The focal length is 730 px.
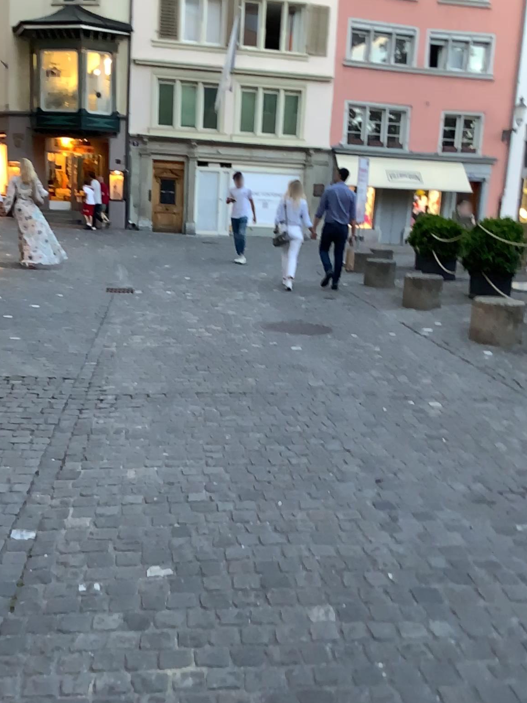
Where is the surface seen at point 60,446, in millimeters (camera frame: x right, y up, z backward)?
(-1052, -489, -3763)

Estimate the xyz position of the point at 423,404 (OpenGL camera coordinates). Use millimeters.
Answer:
(1073, -357, -4882)

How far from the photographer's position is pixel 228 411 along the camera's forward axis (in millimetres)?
4486

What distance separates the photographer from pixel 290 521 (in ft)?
9.87

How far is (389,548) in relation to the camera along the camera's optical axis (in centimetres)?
282

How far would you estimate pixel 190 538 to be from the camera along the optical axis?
283 centimetres

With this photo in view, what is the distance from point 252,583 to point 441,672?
0.70m

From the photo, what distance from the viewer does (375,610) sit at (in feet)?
7.85

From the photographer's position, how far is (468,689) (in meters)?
2.04

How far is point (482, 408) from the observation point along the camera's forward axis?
4910mm

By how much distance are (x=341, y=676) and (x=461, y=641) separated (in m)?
0.44

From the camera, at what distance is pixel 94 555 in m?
2.67

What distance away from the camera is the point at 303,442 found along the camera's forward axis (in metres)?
4.00

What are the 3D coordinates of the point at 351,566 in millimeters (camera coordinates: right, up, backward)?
(322, -782, -2671)
